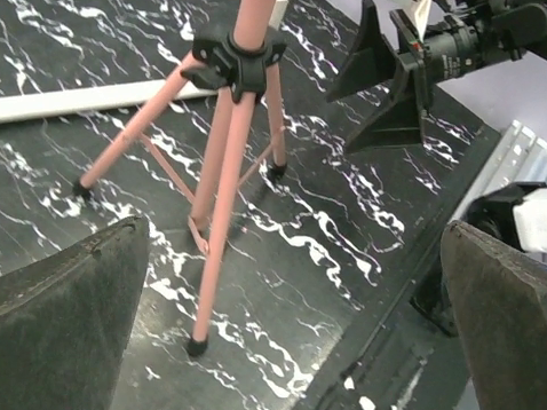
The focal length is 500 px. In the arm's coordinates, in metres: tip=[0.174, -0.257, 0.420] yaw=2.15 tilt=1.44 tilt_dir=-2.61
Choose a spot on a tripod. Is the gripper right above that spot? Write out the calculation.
Tripod: at (230, 63)
Where the gripper would land: (175, 401)
Gap right in the picture ≈ -0.012 m, ignoring height (the point only appears right of the landing spot because of the viewpoint)
Gap up in the picture ≈ 0.156 m
Picture right, in the arm's axes = (cos(yaw), sin(yaw)) = (cos(2.15), sin(2.15)) = (-0.547, 0.837)
Picture up, in the arm's axes = (-sin(yaw), cos(yaw)) = (-0.837, -0.547)
Move = gap right * picture right + gap up * picture up = -0.012 * (-0.547, 0.837) + 0.156 * (-0.837, -0.547) = (-0.124, -0.095) m
New position = tip + move = (0.174, -0.257) + (-0.124, -0.095) = (0.050, -0.352) m
Length of the move = sqrt((-0.124)^2 + (-0.095)^2) = 0.156 m
Lined up (within 0.02 m)? 0.156 >= 0.02, so no
